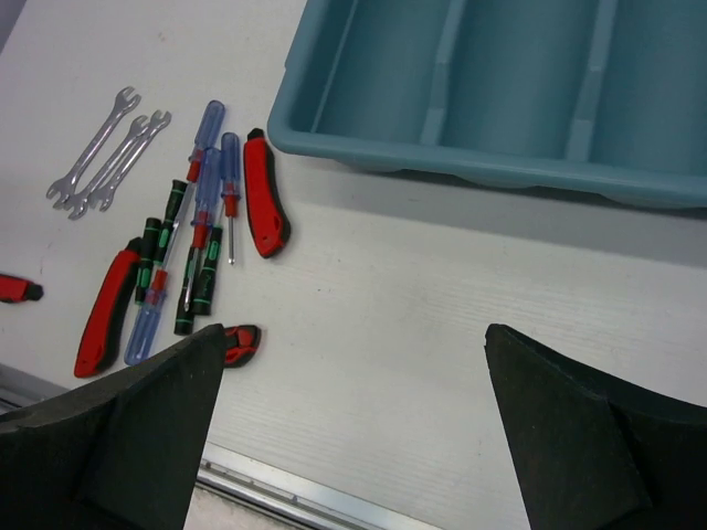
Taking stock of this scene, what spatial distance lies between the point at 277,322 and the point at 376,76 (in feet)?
0.897

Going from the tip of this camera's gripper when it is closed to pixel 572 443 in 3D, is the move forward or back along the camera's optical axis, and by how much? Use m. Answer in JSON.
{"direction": "back", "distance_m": 0.058}

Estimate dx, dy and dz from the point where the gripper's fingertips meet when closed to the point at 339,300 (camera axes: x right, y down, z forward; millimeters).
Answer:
(-16, 8, 265)

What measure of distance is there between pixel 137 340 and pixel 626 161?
0.496 m

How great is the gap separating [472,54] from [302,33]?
16.0cm

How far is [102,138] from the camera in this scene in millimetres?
556

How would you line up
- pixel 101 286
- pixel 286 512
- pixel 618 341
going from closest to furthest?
pixel 618 341 < pixel 286 512 < pixel 101 286

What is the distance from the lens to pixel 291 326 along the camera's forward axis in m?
0.420

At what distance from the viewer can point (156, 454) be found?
0.323 feet

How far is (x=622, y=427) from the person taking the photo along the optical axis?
7.3cm

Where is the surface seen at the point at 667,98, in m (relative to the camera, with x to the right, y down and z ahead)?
(0.264, -0.145, 0.367)

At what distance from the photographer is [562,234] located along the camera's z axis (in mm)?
375

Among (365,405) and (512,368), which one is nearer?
(512,368)

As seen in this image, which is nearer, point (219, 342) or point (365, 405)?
point (219, 342)

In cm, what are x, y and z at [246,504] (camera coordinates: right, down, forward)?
(-10.0, 21.1, 38.5)

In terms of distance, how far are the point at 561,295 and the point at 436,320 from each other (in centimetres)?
10.6

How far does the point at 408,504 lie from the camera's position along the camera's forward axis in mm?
352

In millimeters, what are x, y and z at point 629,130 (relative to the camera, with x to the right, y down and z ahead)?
(236, -120, 376)

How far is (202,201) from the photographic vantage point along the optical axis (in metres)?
0.471

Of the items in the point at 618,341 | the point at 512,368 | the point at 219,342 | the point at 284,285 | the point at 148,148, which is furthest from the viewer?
the point at 148,148

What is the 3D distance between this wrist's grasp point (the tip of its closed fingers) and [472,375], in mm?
246

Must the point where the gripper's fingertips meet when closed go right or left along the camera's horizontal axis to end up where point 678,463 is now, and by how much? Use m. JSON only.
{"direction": "right", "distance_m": 0.047}

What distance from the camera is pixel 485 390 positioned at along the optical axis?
35.9 cm

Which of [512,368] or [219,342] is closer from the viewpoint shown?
[512,368]

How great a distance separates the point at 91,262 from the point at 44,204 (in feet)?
0.409

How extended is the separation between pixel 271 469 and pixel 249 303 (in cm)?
15.8

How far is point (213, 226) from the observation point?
1.531 feet
